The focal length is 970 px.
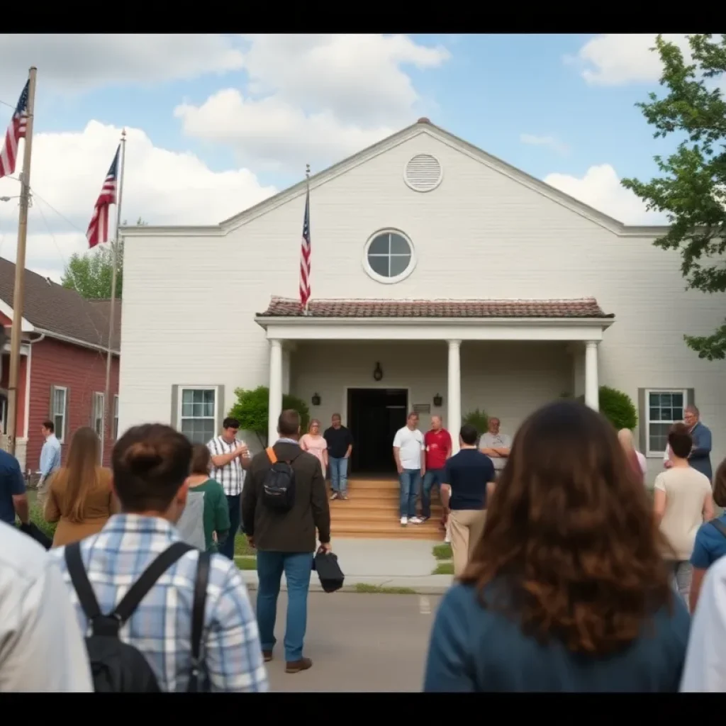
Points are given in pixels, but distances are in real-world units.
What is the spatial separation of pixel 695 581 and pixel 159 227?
674 inches

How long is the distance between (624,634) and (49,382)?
1097 inches

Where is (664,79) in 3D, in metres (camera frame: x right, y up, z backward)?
(5.46, 5.13, -17.50)

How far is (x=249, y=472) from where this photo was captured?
26.1 ft

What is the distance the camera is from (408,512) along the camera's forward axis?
1789cm

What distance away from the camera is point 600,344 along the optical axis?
20.1 m

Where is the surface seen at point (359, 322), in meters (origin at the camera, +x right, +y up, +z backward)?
(-0.06, 0.80, -18.95)

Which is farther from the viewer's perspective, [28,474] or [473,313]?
[28,474]

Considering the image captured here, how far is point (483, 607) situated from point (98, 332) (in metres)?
32.5

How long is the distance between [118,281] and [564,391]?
49.3m

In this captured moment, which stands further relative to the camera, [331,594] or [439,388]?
[439,388]

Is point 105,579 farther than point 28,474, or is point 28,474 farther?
point 28,474

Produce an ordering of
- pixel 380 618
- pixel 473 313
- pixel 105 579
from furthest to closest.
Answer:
1. pixel 473 313
2. pixel 380 618
3. pixel 105 579

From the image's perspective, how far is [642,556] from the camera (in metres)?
2.34

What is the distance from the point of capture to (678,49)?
17.3 metres

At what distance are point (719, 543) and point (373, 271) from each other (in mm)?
15940

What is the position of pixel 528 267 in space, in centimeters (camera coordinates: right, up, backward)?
(349, 201, -2036)

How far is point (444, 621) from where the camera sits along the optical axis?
230 centimetres

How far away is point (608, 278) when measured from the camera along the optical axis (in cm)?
2025

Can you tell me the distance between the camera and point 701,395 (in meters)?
20.1

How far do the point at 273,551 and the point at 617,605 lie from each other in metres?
5.65

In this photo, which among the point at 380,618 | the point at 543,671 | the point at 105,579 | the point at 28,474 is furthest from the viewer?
the point at 28,474

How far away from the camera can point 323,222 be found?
20.6 m
